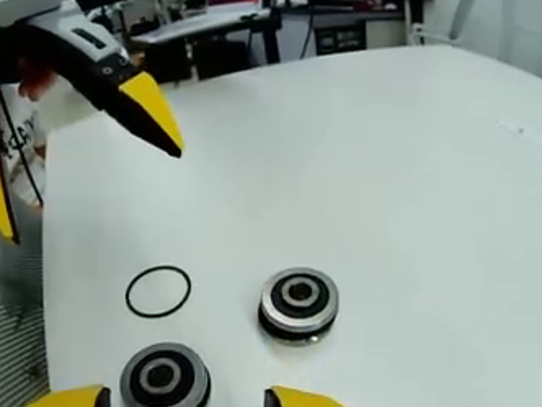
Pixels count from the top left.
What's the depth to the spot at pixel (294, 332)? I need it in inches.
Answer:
Approximately 6.5 inches.
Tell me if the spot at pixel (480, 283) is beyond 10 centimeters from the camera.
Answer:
Yes.
